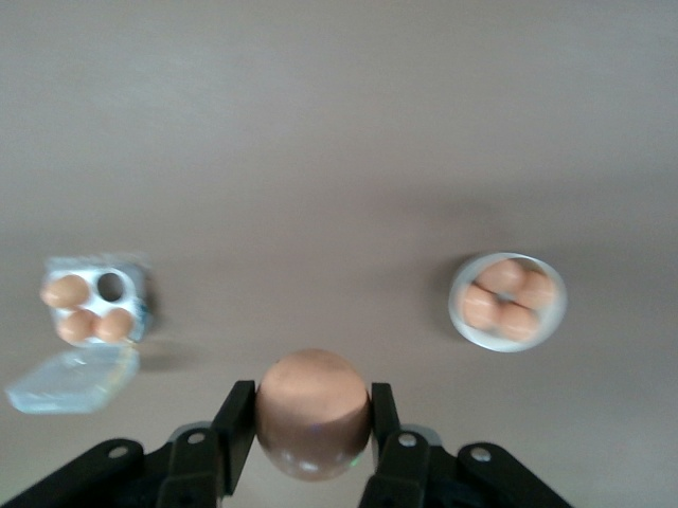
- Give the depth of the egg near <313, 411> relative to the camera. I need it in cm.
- 14.6cm
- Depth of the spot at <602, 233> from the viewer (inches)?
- 19.0in
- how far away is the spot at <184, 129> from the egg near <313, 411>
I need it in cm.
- 40.9cm
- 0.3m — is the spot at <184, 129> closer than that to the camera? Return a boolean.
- false
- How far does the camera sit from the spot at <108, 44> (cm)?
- 43.8cm
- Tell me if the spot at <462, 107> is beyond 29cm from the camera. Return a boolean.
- true
